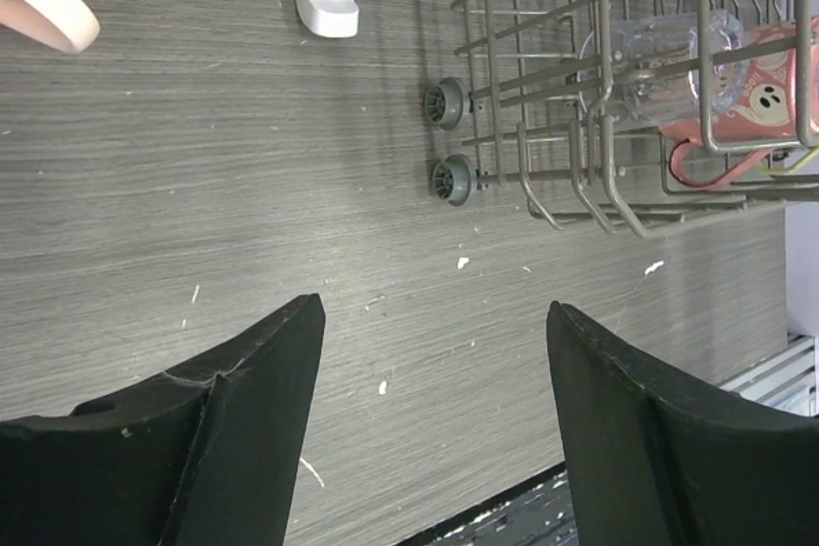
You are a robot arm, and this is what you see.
the pink ghost mug seen at (764, 113) approach depth from the gripper tips (centimetres):
24.1
the pink ghost mug seen at (764, 113) lateral displacement from the jaws (centimetres; use signs: + is left):
-23.6
